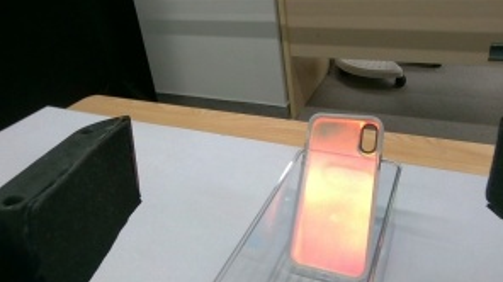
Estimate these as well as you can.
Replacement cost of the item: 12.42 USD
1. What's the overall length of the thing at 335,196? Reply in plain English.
Measured along its longest side, the thing at 335,196 is about 145 mm.
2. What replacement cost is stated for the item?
The stated replacement cost is 12.42 USD.
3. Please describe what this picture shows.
The picture shows an iridescent pink and orange phone case resting against a clear plastic container on a white table with a wooden edge, with dark gripper fingers visible at the sides.
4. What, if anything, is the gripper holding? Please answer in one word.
Nothing
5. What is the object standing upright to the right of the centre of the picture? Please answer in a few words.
A shiny pink-orange phone case
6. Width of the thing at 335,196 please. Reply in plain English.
Side to side, the width of the thing at 335,196 is about 66 mm.
